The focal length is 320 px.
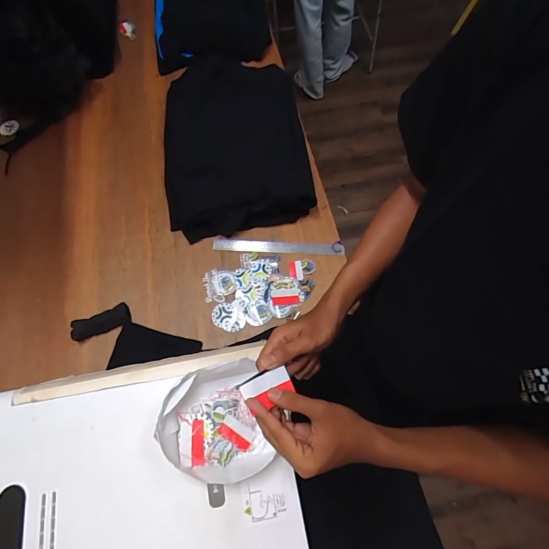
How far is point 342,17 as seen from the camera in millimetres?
1920

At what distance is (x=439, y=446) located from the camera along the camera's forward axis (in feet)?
1.186

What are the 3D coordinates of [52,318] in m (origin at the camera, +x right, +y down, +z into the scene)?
(-0.525, 0.104, 0.768)

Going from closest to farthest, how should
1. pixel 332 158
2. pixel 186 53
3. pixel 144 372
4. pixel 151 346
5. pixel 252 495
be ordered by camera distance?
pixel 252 495 → pixel 144 372 → pixel 151 346 → pixel 186 53 → pixel 332 158

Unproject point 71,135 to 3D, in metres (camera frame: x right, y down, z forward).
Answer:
(-0.585, -0.401, 0.938)

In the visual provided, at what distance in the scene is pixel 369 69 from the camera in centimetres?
222.6

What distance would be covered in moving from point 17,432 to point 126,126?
0.841m

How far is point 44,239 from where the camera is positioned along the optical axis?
32.42 inches

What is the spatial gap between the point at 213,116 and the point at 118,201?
1.809ft

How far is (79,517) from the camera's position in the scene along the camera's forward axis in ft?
1.580

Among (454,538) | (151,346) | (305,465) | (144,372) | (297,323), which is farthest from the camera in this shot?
(454,538)

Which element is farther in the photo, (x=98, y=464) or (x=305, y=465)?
(x=98, y=464)

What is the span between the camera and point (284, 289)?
0.774 meters

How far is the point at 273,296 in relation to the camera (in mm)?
768

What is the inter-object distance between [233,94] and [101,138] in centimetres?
48.3

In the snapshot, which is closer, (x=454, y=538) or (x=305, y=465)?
(x=305, y=465)

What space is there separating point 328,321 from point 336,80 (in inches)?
88.56

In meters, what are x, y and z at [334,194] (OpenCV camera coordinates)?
(0.330, -0.441, 1.800)

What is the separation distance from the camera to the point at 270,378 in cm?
39.5

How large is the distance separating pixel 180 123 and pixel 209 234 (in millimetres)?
556

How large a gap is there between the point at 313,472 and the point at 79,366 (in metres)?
0.599

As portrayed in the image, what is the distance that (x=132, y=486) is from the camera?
1.633 feet

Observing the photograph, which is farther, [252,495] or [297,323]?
[252,495]
